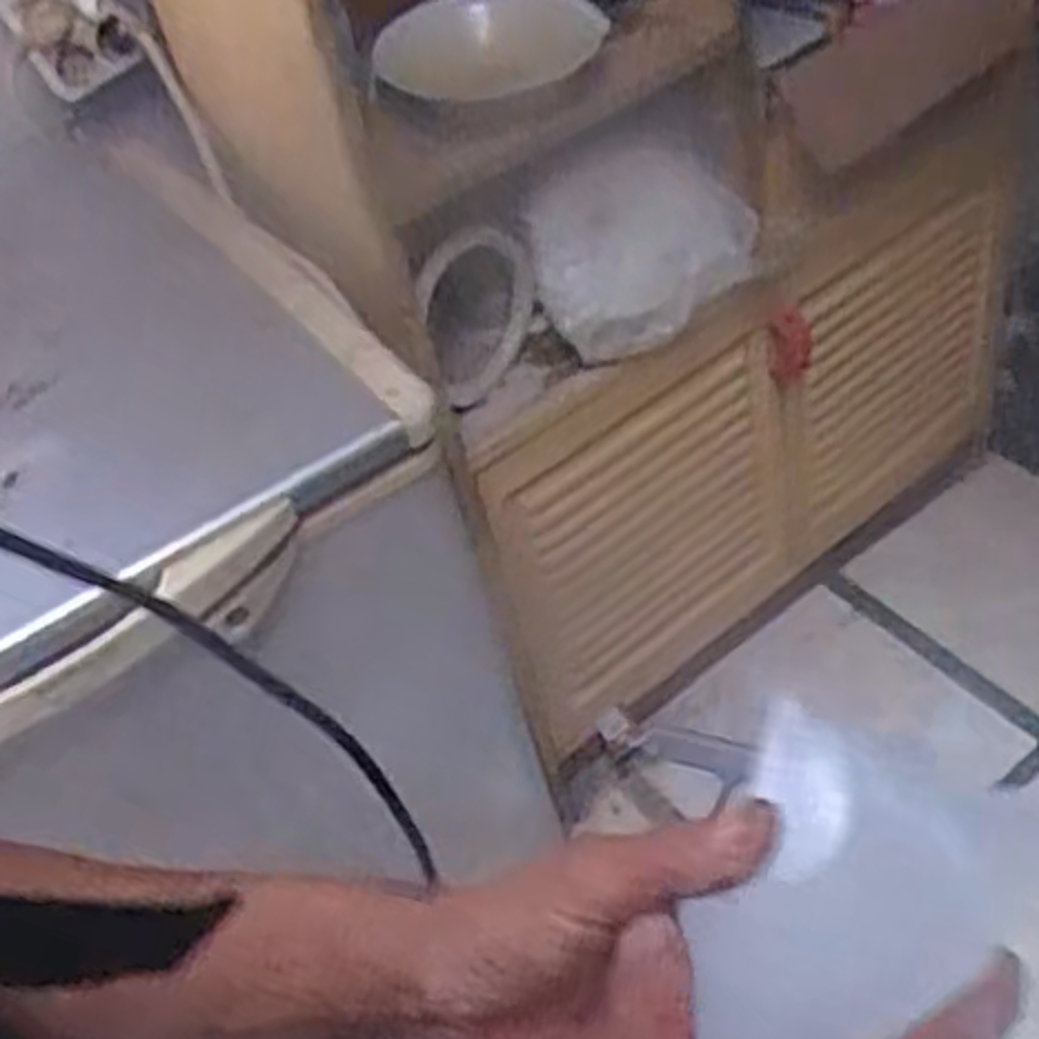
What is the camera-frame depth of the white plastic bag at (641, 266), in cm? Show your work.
Edges: (555, 332), (730, 188)
Physical size across the line of sight ≈ 22.6 cm
Apparent size = √((730 − 555)² + (332 − 188)²) = 227 px
Focal length ≈ 1280 px
Depth = focal length × physical size ÷ apparent size = 1280 × 22.6 ÷ 227 = 127.4 cm
